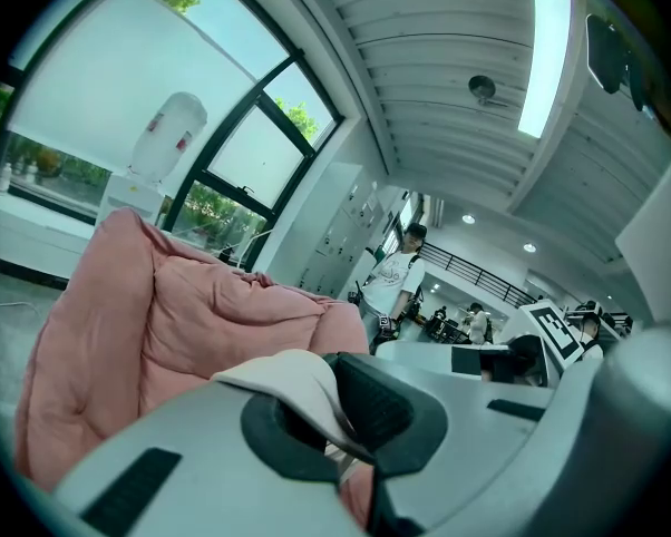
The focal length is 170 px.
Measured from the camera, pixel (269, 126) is 126.7 cm away.
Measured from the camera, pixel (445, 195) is 226.0 cm away.
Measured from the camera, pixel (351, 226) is 174.6 cm away.
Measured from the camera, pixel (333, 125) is 176.7 cm away.
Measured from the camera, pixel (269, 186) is 161.3 cm away.
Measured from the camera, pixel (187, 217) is 115.9 cm away.
